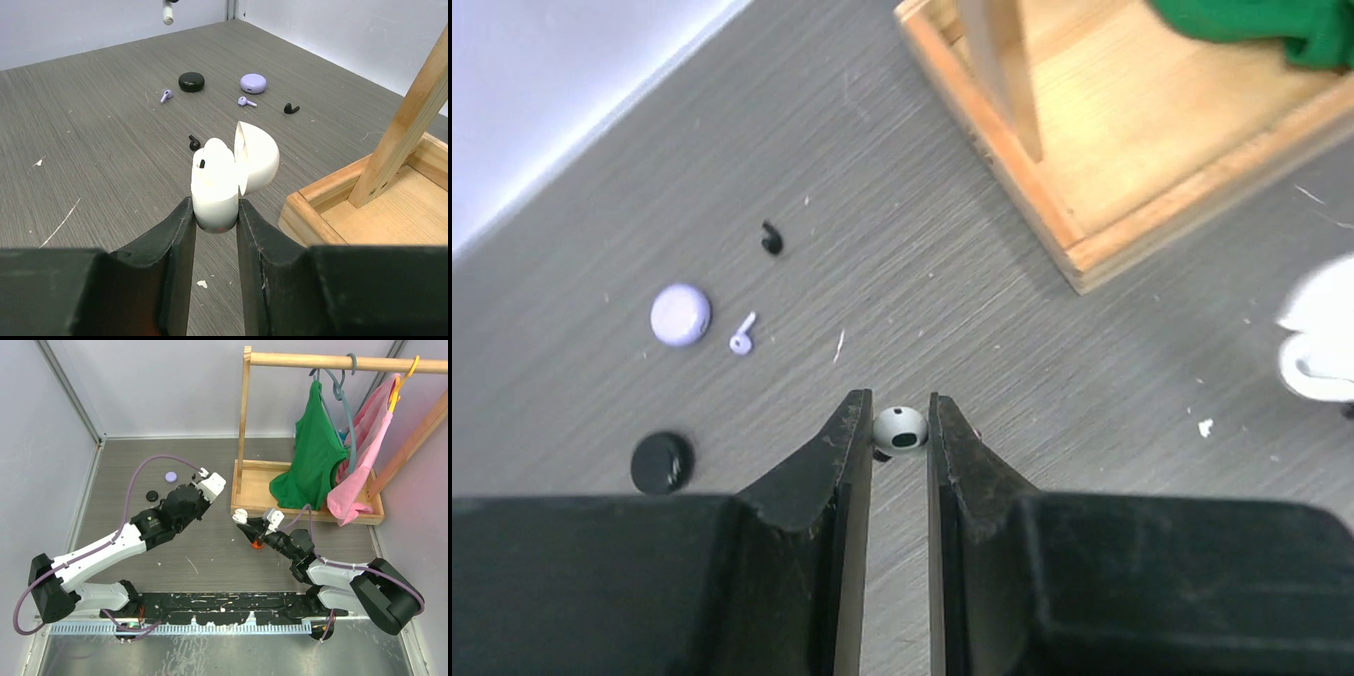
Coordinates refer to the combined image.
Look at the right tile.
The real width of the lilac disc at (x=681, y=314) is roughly 4.9 cm.
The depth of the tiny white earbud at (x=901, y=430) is 14.1 cm.
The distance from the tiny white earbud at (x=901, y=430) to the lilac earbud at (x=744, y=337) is 30.0 cm.
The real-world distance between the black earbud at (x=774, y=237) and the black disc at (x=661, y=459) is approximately 18.7 cm.
